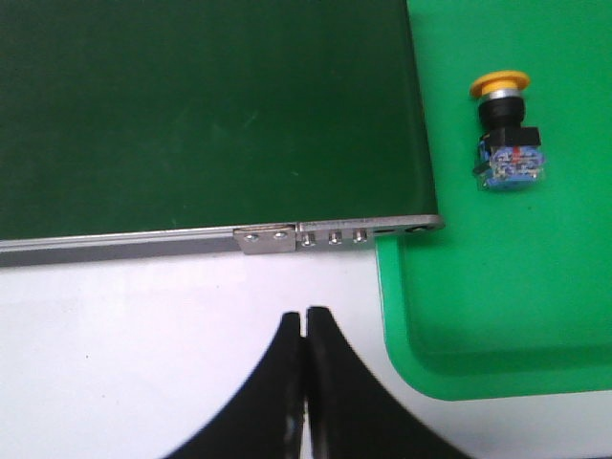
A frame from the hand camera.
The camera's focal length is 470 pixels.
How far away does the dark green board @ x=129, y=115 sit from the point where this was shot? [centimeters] 25.7 centimetres
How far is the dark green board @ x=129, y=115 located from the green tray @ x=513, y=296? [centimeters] 25.9 centimetres
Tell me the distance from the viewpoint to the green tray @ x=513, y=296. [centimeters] 30.8 centimetres
